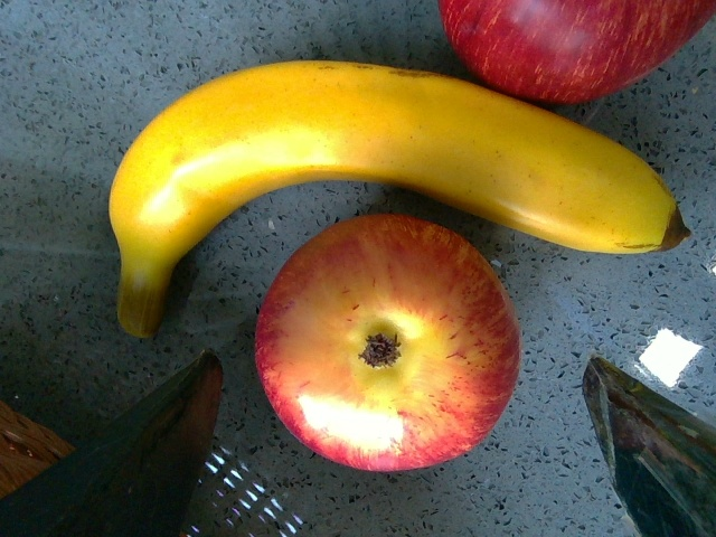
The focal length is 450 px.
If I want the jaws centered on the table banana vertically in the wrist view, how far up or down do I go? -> Up: 4.1 centimeters
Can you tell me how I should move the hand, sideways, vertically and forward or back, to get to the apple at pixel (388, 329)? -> Left: 0.2 centimeters / up: 0.9 centimeters / forward: 0.3 centimeters
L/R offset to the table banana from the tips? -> Left: 3.7 centimeters
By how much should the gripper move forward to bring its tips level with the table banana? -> 6.0 centimeters
